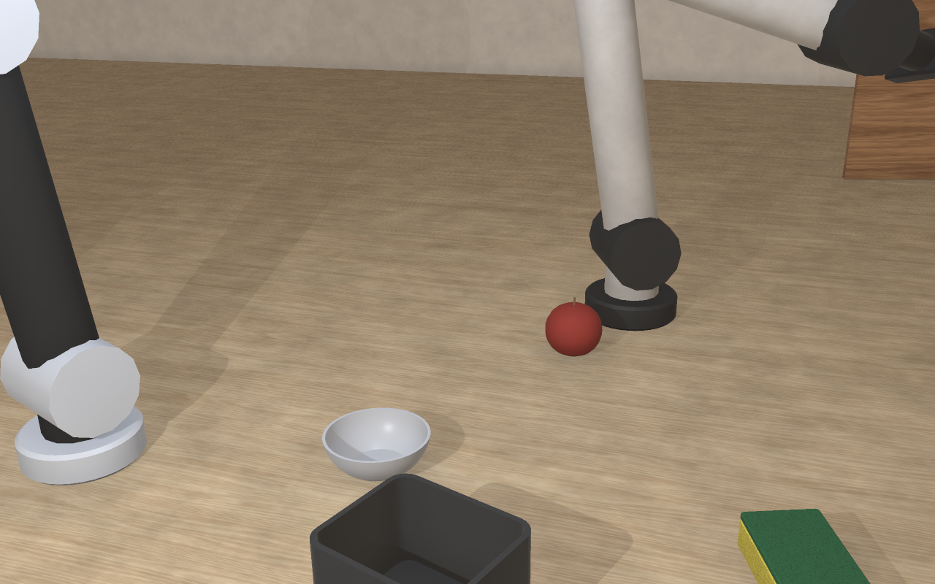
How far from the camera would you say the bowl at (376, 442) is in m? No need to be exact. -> about 1.0 m
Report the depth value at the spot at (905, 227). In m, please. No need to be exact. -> about 1.7 m
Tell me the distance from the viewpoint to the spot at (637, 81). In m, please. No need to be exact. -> about 1.2 m
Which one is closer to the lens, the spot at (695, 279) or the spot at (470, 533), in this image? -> the spot at (470, 533)
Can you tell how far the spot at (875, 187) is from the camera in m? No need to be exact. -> about 1.9 m
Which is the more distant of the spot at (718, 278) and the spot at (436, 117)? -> the spot at (436, 117)
